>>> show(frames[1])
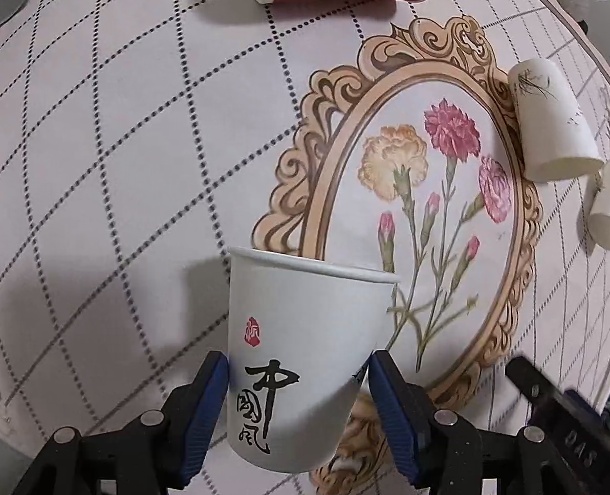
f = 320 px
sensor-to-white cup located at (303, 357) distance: 9.4 cm.
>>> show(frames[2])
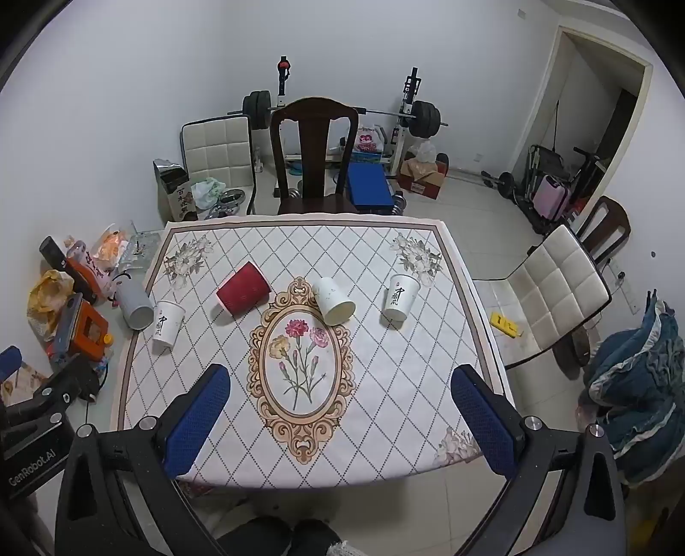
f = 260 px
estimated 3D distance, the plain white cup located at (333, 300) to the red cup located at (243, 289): 19.0 cm.
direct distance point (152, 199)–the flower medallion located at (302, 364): 106.4 cm.
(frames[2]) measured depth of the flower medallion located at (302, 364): 51.5 cm.
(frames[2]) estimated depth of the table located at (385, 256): 70.3 cm.
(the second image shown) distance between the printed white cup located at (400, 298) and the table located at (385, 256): 17.8 cm.
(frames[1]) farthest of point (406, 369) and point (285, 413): Point (406, 369).
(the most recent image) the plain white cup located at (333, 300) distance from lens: 52.9 cm.
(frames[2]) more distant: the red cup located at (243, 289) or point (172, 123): Point (172, 123).
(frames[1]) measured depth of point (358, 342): 9.9 cm.
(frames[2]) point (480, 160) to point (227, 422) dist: 315.6 cm.
